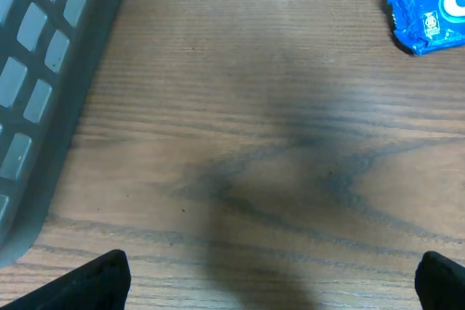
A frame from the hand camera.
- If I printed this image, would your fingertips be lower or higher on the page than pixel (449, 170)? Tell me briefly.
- The fingertips are lower in the image.
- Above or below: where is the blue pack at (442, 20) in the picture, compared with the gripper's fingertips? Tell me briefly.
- The blue pack at (442, 20) appears above the gripper's fingertips in the picture.
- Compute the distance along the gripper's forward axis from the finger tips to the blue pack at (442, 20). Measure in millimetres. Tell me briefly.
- 170 mm ahead.
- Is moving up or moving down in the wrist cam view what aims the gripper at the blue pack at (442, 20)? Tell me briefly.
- Up, toward the blue pack at (442, 20).
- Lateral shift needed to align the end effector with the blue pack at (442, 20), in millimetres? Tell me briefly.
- 126 mm to the right.
